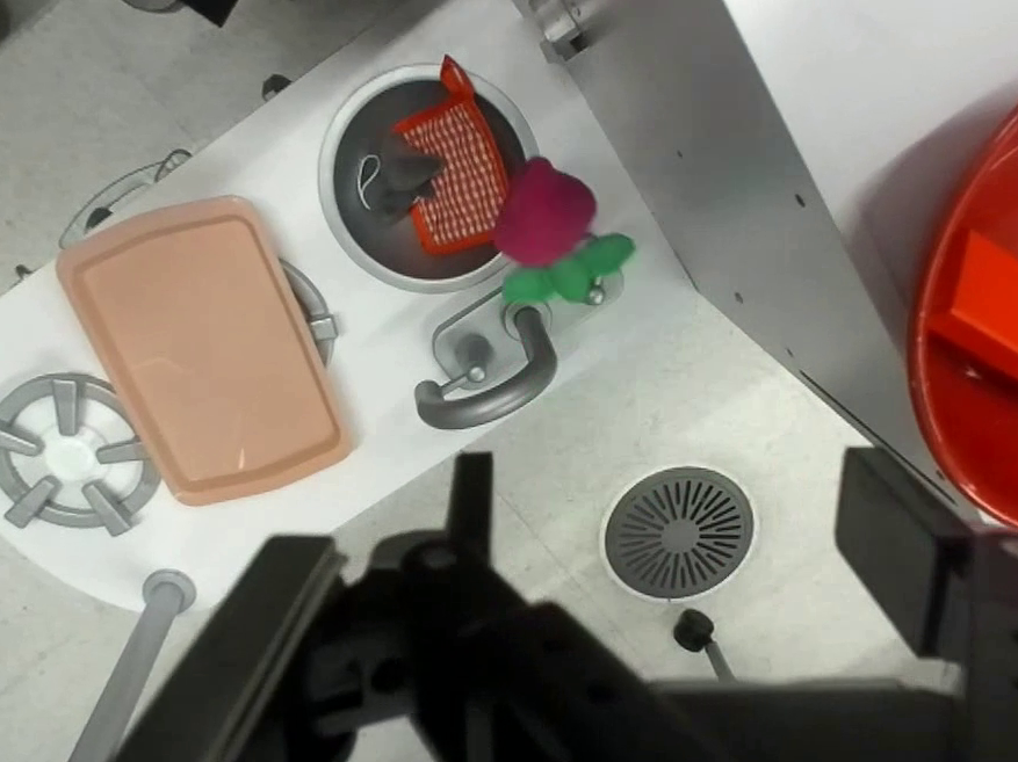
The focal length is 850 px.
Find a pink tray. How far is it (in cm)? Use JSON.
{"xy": [216, 350], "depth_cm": 63.6}
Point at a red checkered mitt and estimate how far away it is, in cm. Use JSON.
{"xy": [456, 175], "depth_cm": 64.2}
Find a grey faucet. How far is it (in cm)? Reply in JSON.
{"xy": [500, 394], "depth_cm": 53.3}
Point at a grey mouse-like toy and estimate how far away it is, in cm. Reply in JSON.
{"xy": [396, 175], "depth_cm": 64.5}
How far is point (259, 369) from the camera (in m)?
0.65
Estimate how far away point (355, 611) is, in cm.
11.6
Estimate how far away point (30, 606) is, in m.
1.24
